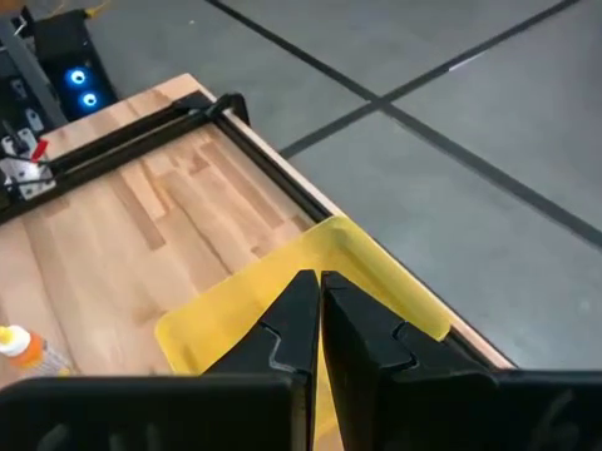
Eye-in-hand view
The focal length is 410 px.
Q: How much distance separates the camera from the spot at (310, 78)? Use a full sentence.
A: From the viewpoint of this photo, the spot at (310, 78) is 2.37 m away.
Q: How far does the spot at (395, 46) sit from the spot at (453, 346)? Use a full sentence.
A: distance from the spot at (453, 346) to the spot at (395, 46) is roughly 2.45 m
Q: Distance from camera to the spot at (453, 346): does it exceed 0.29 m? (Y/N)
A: Y
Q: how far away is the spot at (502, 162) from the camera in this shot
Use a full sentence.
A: Relative to the camera, the spot at (502, 162) sits at a depth of 1.84 m.
